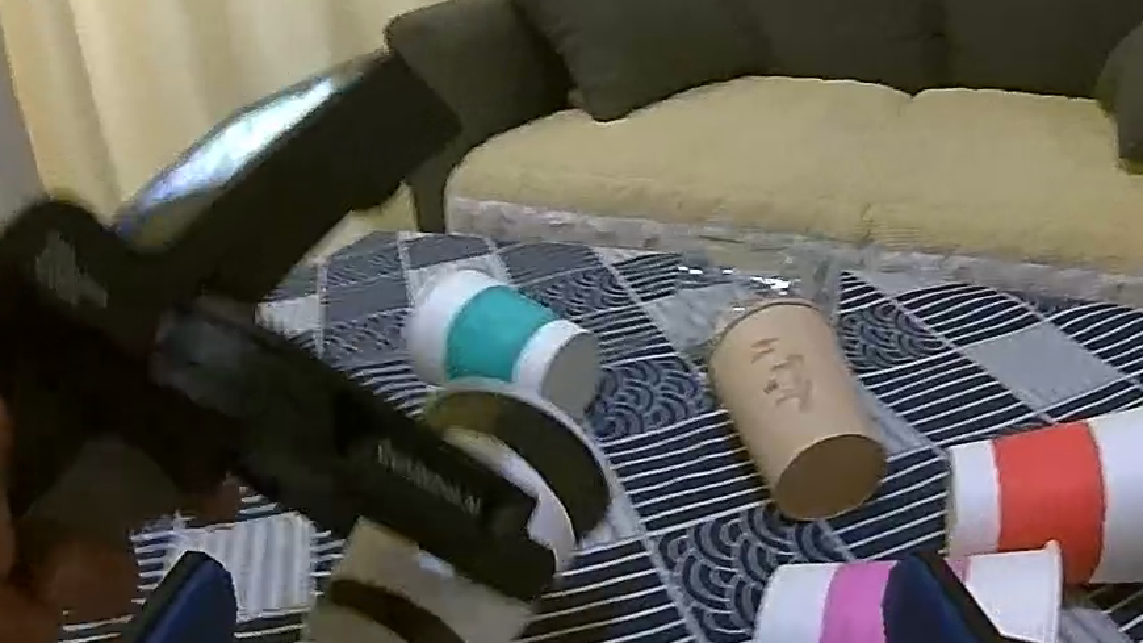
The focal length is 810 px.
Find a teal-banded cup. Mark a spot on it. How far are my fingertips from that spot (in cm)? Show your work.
Where the fingertips would meet: pixel (560, 563), depth ≈ 12.9 cm
Teal-banded cup: pixel (470, 329), depth ≈ 42.9 cm
Ahead = object depth − fingertip depth = 42.9 − 12.9 = 30.0 cm
Right of the fingertips ≈ -4.5 cm
Down from the fingertips ≈ -4.3 cm
Straight-line distance = √(ahead² + right² + down²) = √(30.0² + (-4.5)² + (-4.3)²) = 30.6 cm
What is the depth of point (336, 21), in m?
1.22
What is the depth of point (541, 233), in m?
1.02
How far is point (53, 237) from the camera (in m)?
0.12
